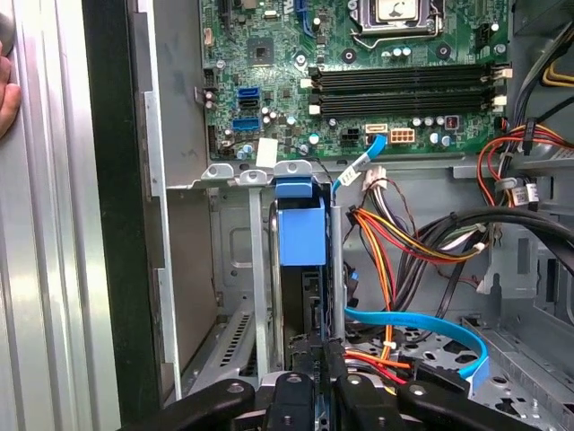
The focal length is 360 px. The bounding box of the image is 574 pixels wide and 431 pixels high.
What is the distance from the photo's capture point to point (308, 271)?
0.556 feet

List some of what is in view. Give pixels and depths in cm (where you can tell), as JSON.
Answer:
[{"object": "light-blue flat cable", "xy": [422, 324]}, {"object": "green motherboard", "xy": [359, 81], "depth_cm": 28.4}]

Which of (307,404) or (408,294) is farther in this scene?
(408,294)

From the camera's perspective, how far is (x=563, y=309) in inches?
11.54

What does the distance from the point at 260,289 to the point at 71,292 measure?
263 mm

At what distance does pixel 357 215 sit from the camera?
27.8 cm

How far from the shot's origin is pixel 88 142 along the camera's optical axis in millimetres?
325

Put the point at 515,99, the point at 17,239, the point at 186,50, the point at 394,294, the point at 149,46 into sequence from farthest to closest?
the point at 17,239
the point at 515,99
the point at 186,50
the point at 394,294
the point at 149,46

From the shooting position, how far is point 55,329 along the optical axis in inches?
13.63

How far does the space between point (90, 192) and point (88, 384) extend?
7.54 inches

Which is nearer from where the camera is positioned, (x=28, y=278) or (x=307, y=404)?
(x=307, y=404)

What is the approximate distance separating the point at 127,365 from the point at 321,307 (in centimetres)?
9.2

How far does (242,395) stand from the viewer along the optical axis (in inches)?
3.97

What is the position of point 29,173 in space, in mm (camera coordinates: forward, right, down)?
(332, -243, -44)

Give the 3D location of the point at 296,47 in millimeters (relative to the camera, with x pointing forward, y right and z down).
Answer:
(290, 8, -142)

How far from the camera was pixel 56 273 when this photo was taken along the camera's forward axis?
340 millimetres

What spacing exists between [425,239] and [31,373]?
0.40m

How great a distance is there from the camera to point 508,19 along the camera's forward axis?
279mm
